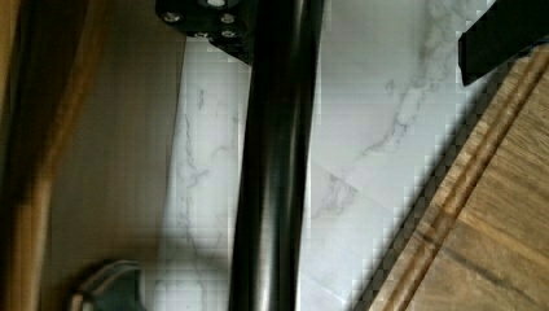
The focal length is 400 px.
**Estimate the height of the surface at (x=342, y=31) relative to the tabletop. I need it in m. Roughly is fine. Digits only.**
0.00

